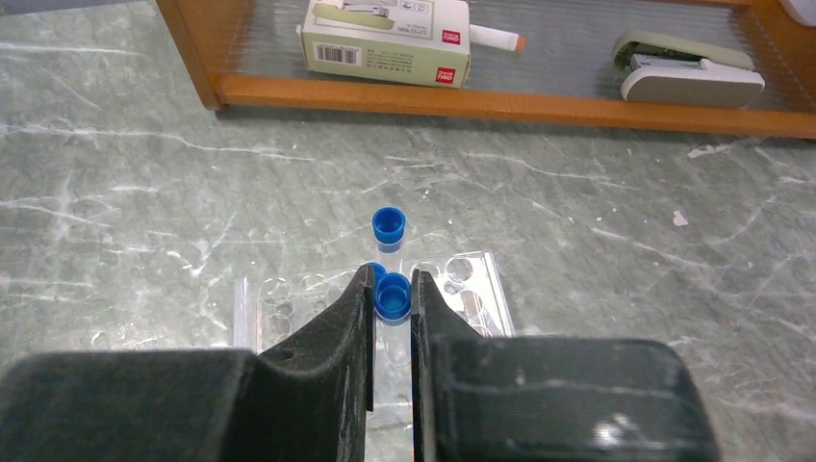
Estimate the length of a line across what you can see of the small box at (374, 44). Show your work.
Physical span ≈ 11.1 cm
Edge pixels: (302, 44), (469, 44)
Span in the image = 469 - 302 = 167 px
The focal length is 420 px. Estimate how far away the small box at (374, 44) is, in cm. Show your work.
Distance from the camera = focal length × physical span / span in the image = 420 × 11.1 / 167 = 27.9 cm
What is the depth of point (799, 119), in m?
0.33
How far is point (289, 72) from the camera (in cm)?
30.0
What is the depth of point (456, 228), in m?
0.27
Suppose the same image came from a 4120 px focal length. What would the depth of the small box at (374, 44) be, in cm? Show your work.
Distance from the camera = focal length × physical span / span in the image = 4120 × 11.1 / 167 = 273.8 cm
